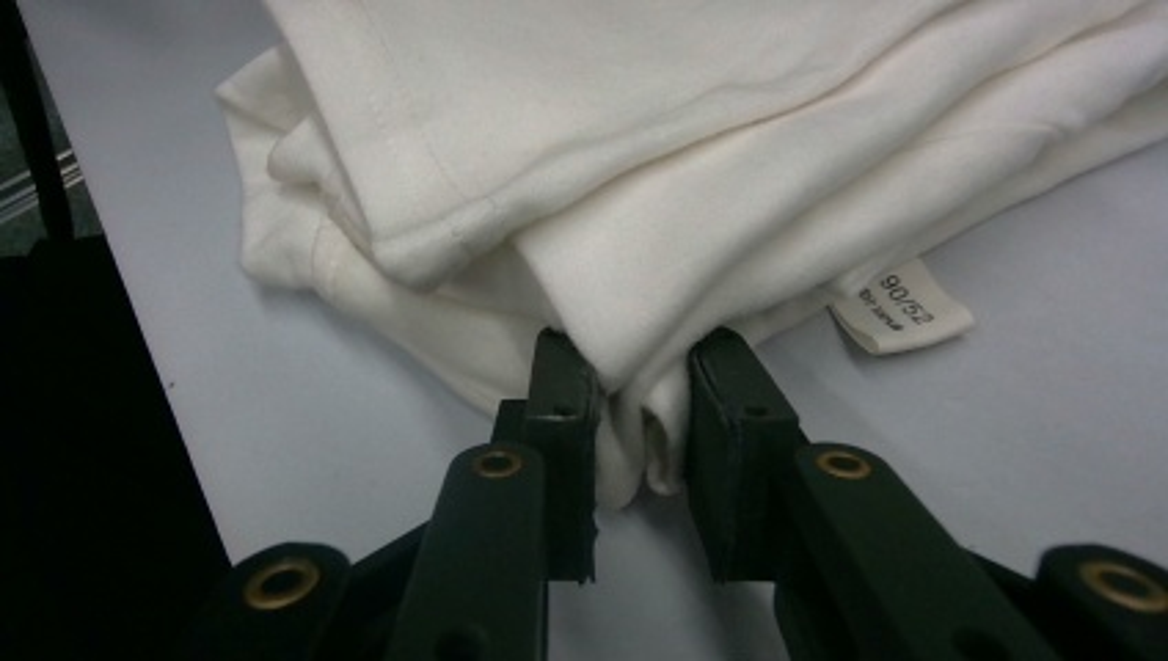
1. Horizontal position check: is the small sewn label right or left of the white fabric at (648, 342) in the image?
right
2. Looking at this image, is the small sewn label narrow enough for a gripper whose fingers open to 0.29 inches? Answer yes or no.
no
